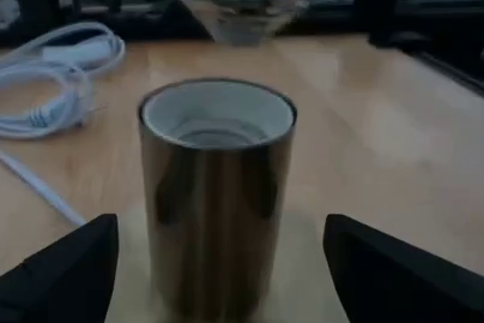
- Fingertips to the metal tube @ x=217, y=214: how far? [meters]
- 0.006 m
